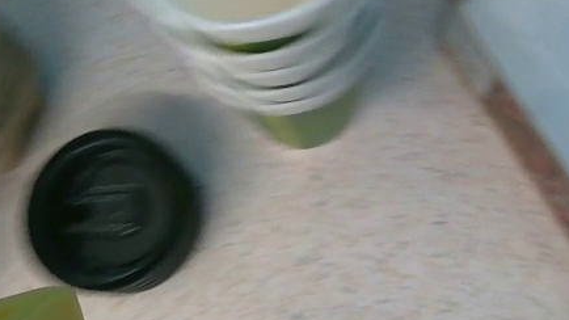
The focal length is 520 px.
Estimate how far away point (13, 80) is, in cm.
29.9
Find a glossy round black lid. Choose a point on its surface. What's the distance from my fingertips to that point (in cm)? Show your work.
Where the fingertips would meet: at (332, 312), depth ≈ 9.3 cm
Glossy round black lid: at (114, 207), depth ≈ 29.0 cm
Forward = object depth - fingertip depth = 29.0 - 9.3 = 19.7 cm
Right of the fingertips ≈ -12.0 cm
Down from the fingertips ≈ 1.4 cm
Distance = sqrt(forward^2 + right^2 + down^2) = sqrt(19.7^2 + (-12.0)^2 + 1.4^2) = 23.1 cm
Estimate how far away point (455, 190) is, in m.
0.317
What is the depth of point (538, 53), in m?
0.314
